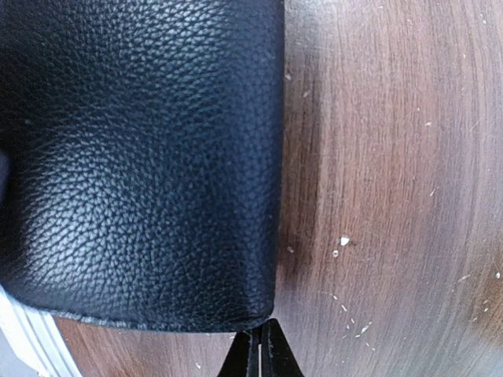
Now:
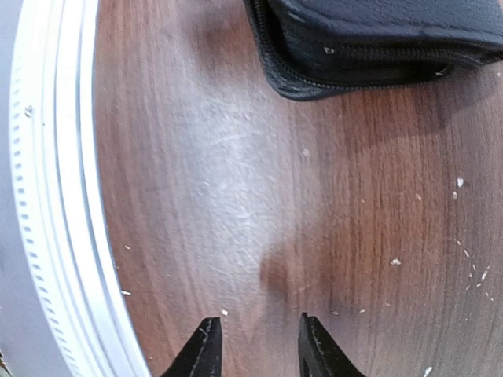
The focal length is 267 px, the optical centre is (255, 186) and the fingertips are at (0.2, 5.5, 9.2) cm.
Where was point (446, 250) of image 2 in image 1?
[320, 302]
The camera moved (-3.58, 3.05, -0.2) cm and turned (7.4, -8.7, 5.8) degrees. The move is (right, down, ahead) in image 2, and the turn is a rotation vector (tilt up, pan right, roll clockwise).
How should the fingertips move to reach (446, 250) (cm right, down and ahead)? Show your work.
Same point in image 1: (320, 302)
Lens distortion: large, but it has little effect on this depth
Without the rotation = (320, 302) rotated by (-7.4, 8.7, -5.8) degrees = (386, 343)
Shift in y = 343 − 250 = 93 px
Pixels from centre = 343 − 186 = 157 px
Depth = (focal length × move down − pixels from centre × move ahead) ÷ shift = (267 × 3.05 − 157 × (-0.2)) ÷ 93 = (814.35 − (-31.4)) ÷ 93 = 845.75 ÷ 93 = 9.1 cm
Right of the camera ≈ 8.1 cm
Down from the camera ≈ 2.7 cm
Offset = (right, down, depth) − fingertips = (8.1, 2.7, 9.1) − (0.2, 5.5, 9.2) = (7.9, -2.8, -0.1) cm
Is that point where the fingertips would close? no
